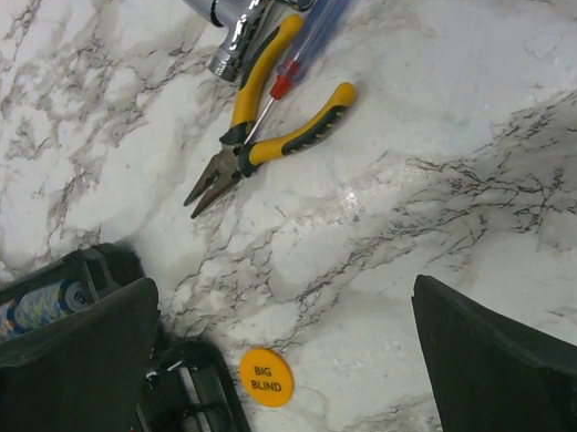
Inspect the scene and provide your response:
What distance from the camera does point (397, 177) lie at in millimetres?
256

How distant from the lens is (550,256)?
0.22 meters

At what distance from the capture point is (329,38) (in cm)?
26.3

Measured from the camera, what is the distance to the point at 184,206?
1.153ft

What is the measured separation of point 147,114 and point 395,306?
0.24 meters

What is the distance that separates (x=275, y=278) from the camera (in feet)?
1.04

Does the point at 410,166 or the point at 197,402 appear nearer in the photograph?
the point at 410,166

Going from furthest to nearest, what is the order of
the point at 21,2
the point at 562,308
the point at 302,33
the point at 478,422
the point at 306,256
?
the point at 21,2, the point at 306,256, the point at 302,33, the point at 562,308, the point at 478,422

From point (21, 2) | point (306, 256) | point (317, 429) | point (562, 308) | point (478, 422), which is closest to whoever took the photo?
point (478, 422)

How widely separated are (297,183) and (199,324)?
6.22 inches

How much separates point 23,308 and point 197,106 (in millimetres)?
236

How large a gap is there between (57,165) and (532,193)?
0.41m

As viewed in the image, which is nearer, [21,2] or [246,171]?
[246,171]

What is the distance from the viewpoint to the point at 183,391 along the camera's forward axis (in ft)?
1.18

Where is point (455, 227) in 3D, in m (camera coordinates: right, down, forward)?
(0.095, 0.007, 0.243)

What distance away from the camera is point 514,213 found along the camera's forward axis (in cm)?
22.6

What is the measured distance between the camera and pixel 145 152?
1.194 feet

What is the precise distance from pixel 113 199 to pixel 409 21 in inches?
11.42

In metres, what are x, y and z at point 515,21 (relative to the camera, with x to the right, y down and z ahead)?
(0.112, -0.096, 0.211)

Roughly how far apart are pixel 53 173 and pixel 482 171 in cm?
39.7

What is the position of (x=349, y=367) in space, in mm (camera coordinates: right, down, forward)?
(42, 105, 297)

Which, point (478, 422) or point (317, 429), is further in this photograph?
point (317, 429)

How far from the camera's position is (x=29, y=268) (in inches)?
19.58
